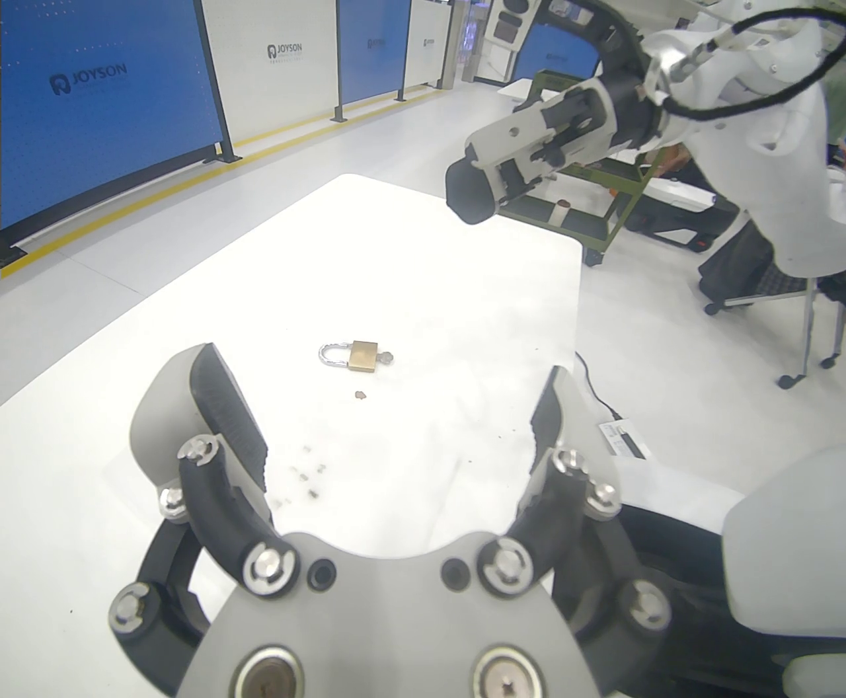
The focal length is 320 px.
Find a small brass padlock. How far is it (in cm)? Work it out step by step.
Position in the image: (365, 355)
Edges: (319, 351), (393, 360)
Size in pixels = √((393 − 319)² + (360 − 351)²) = 75 px
True size ≈ 9.6 cm
Distance from the camera = focal length × true size / size in pixels = 320 × 9.6 / 75 = 41.0 cm
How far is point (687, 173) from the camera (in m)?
2.015
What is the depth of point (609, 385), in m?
1.232
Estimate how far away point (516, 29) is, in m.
0.214
